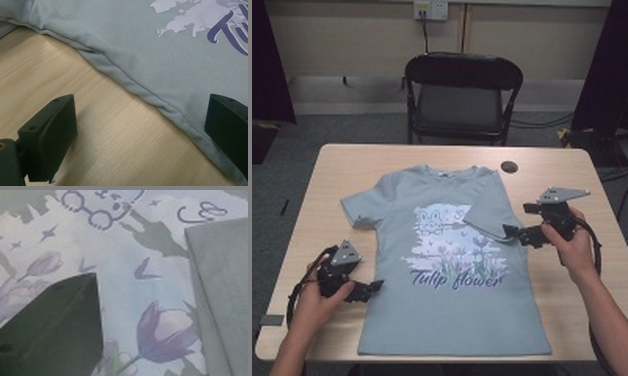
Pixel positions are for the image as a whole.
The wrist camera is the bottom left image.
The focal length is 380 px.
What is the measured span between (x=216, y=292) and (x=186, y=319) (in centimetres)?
2.2

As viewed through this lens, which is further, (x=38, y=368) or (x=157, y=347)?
(x=157, y=347)

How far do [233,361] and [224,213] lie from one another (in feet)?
0.353

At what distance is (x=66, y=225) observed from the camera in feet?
0.911

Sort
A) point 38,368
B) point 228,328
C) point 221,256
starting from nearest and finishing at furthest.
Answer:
point 38,368
point 228,328
point 221,256

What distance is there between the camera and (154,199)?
263mm

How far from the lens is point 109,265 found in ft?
0.799

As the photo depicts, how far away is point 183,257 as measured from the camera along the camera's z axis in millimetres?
229

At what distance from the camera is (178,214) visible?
24.7cm

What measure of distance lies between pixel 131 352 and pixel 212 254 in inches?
2.87

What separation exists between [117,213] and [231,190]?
81 millimetres

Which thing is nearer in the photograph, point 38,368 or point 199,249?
point 38,368

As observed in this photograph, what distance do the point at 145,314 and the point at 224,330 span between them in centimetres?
4.7

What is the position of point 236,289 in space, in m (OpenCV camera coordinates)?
(0.062, 0.003, 0.201)

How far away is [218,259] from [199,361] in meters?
0.062

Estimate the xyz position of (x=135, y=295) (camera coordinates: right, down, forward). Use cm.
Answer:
(0.7, 0.7, 22.4)

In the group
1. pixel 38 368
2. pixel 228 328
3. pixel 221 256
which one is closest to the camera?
pixel 38 368

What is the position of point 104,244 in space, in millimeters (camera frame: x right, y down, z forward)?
(-12, -26, 256)

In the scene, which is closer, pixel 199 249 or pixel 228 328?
pixel 228 328

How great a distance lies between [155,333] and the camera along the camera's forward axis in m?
0.206

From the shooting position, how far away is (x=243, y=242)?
8.57 inches

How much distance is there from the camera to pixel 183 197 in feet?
0.844

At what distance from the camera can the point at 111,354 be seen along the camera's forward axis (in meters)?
0.206
